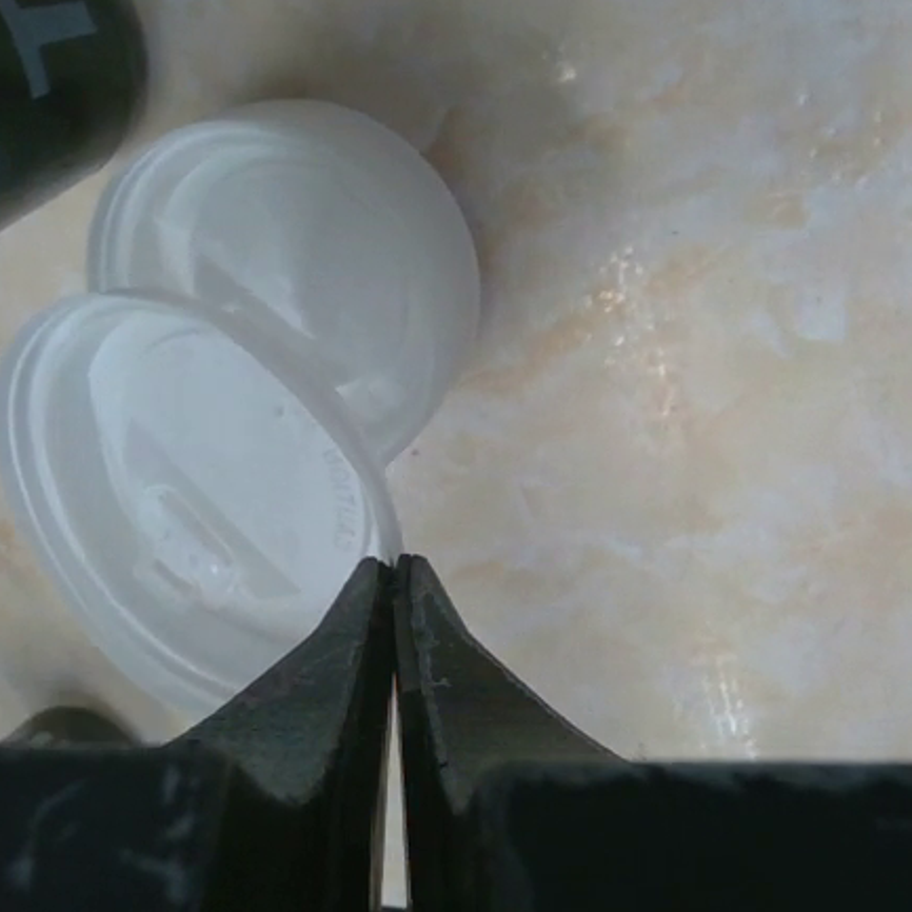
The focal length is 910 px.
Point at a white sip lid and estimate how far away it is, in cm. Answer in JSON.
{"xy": [217, 390], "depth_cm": 16.2}
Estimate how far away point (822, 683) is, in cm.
26.6
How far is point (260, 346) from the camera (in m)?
0.153
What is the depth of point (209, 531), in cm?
18.0
